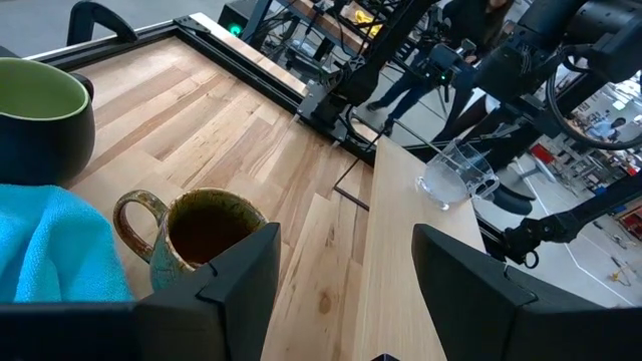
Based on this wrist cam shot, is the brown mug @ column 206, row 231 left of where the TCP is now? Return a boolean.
true
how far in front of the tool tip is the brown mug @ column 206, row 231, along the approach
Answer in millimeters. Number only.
207
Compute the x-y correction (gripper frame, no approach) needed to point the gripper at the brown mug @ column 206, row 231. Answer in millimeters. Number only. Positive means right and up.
[-135, -109]
